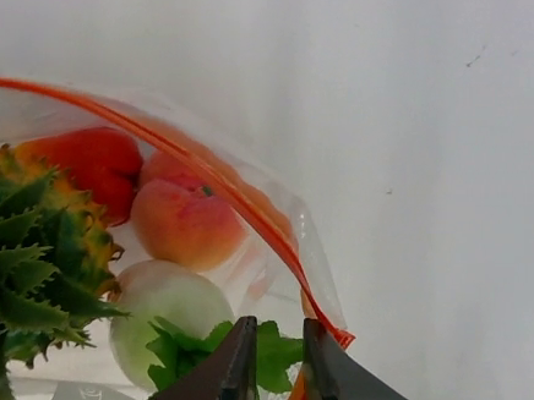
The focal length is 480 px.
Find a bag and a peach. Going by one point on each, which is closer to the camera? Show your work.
Bag: pixel (274, 278), depth ≈ 36.8 cm
Peach: pixel (188, 226), depth ≈ 25.2 cm
Depths: 25.2 < 36.8
Answer: peach
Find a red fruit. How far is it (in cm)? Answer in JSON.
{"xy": [101, 158], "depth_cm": 25.9}
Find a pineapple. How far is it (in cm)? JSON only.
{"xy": [0, 251], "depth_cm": 14.3}
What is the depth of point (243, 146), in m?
0.350
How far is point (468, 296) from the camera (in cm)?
41.1
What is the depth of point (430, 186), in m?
0.388
